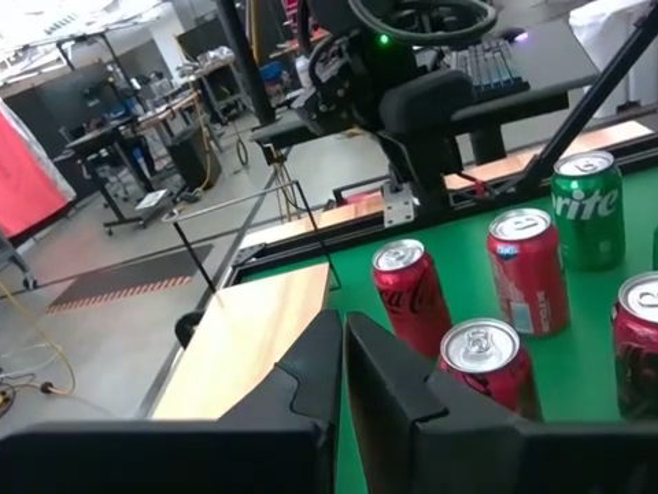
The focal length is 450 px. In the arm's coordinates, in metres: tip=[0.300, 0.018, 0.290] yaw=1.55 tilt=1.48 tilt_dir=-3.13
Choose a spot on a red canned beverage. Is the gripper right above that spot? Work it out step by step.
Red canned beverage: pixel (524, 239)
Where the gripper would land: below the image
Error right in the image ≈ 0.143 m
Error up in the image ≈ 0.280 m
Image right, in the arm's axes = (cos(yaw), sin(yaw)) = (cos(1.55), sin(1.55)) = (0.021, 1.000)
Image up, in the arm's axes = (-sin(yaw), cos(yaw)) = (-1.000, 0.021)
Move = error right · image right + error up · image up = 0.143 · (0.021, 1.000) + 0.280 · (-1.000, 0.021) = (-0.277, 0.149) m
Target = tip + move = (0.300, 0.018) + (-0.277, 0.149) = (0.023, 0.167) m
Length of the move = √((-0.277)² + 0.149²) = 0.315 m
Lined up (within 0.02 m)? 0.315 ≥ 0.02, so no
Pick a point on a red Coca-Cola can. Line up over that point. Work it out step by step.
Red Coca-Cola can: pixel (405, 275)
Where the gripper would land: below the image
Error right in the image ≈ 0.032 m
Error up in the image ≈ 0.294 m
Image right, in the arm's axes = (cos(yaw), sin(yaw)) = (cos(1.55), sin(1.55)) = (0.021, 1.000)
Image up, in the arm's axes = (-sin(yaw), cos(yaw)) = (-1.000, 0.021)
Move = error right · image right + error up · image up = 0.032 · (0.021, 1.000) + 0.294 · (-1.000, 0.021) = (-0.293, 0.038) m
Target = tip + move = (0.300, 0.018) + (-0.293, 0.038) = (0.007, 0.056) m
Length of the move = √((-0.293)² + 0.038²) = 0.295 m
Lined up before moving (within 0.02 m)? 0.295 ≥ 0.02, so no
